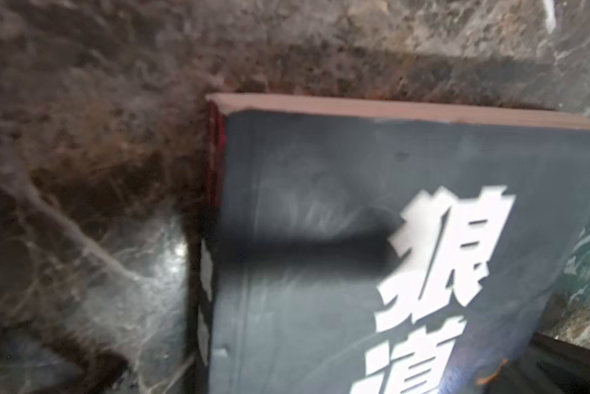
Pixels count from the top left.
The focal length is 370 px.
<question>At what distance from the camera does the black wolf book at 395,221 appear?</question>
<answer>Looks like 0.098 m.</answer>
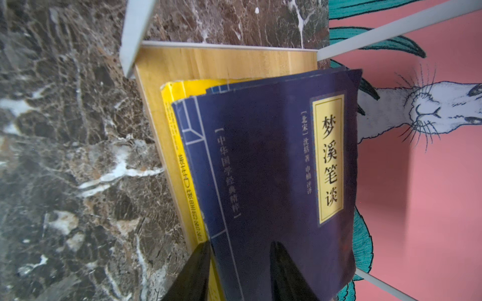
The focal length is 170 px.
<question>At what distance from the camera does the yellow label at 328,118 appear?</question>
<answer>Looks like 0.120 m.</answer>
